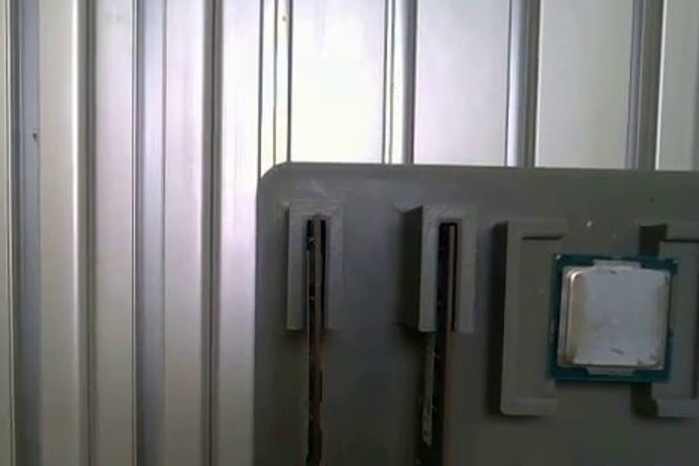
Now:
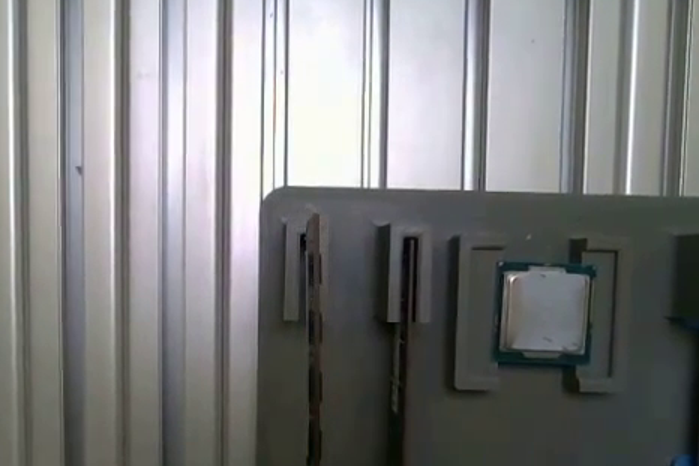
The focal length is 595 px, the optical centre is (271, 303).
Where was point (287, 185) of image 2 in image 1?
[290, 159]
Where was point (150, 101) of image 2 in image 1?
[123, 51]
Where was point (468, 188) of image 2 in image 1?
[514, 161]
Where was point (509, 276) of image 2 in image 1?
[569, 272]
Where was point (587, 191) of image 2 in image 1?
[660, 164]
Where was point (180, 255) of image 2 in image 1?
[158, 242]
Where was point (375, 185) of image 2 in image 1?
[399, 160]
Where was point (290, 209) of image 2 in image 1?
[294, 189]
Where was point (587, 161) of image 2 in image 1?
[662, 130]
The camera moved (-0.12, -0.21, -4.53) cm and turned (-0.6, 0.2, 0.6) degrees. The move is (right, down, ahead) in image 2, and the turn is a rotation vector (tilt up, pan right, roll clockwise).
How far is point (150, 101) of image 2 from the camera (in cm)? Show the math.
Match in image 1: (123, 51)
Lens distortion: small
With the camera's turn undone = (123, 51) rotated by (0.6, -0.2, -0.6) degrees = (117, 45)
Parallax in y = 45 - 101 = -56 px
Pixels from centre = 45 - 303 = -258 px
Depth = (focal length * move down - pixels from centre * move ahead) / parallax = (595 * (-0.21) - (-258) * (-4.53)) / (-56) = (-124.95 - 1168.74) / (-56) = -1293.69 / (-56) = 23.1 cm
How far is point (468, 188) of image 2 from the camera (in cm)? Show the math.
Match in image 1: (514, 161)
Lens distortion: small
With the camera's turn undone = (514, 161) rotated by (0.6, -0.2, -0.6) degrees = (511, 152)
Parallax in x = 511 - 468 = 43 px
Pixels from centre = 511 - 271 = 240 px
Depth = (focal length * move right - pixels from centre * move ahead) / parallax = (595 * (-0.12) - 240 * (-4.53)) / 43 = (-71.4 - (-1087.2)) / 43 = 1015.8 / 43 = 23.6 cm
